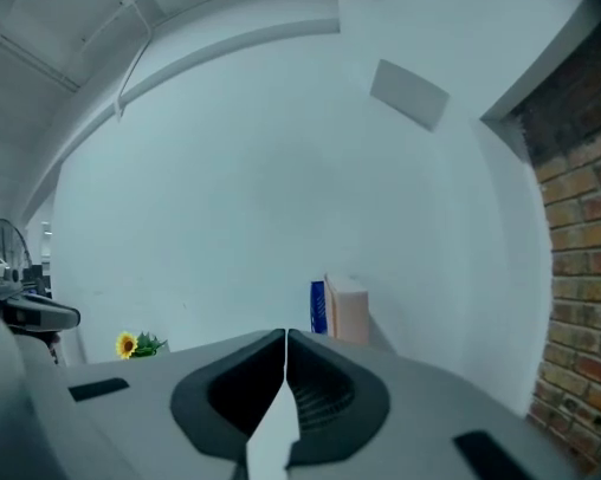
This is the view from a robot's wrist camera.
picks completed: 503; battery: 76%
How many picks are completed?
503 picks

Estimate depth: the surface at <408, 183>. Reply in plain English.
45.0 cm from the camera.

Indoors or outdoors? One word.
Indoors

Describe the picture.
A wide-angle view past a grey and black gripper shows a pale pink box-like object, a blue item and a sunflower in front of a large pale wall, with brickwork on the right.

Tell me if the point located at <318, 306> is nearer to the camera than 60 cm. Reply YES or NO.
YES

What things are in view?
A sunflower with green leaves, a pale pink box, a blue box-like item, a pale wall, a brick wall and part of the gripper.

